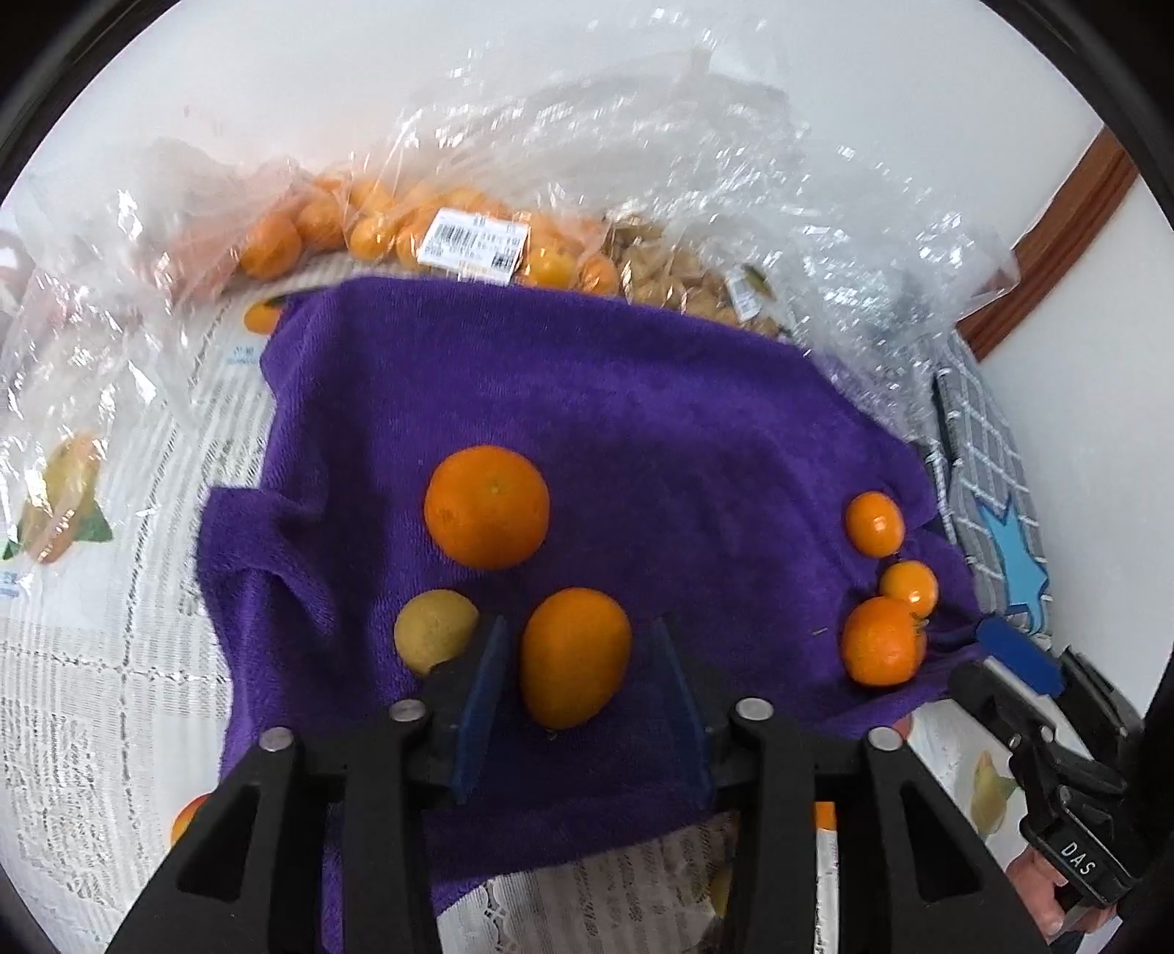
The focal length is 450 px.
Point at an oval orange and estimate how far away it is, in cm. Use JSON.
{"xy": [577, 654], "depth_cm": 11.1}
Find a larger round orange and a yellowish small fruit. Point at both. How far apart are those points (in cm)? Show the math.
Larger round orange: at (489, 507), depth ≈ 13.0 cm
Yellowish small fruit: at (434, 632), depth ≈ 11.3 cm
Gap across the image ≈ 3.5 cm
Depth gap = 13.0 − 11.3 = 1.7 cm
Distance = √(gap across the image² + depth gap²) = √(3.5² + 1.7²) = 3.9 cm
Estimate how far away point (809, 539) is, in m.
0.206
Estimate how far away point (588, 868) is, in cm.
11.2
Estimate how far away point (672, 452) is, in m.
0.205
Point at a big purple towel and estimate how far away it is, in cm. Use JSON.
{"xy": [588, 412], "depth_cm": 20.2}
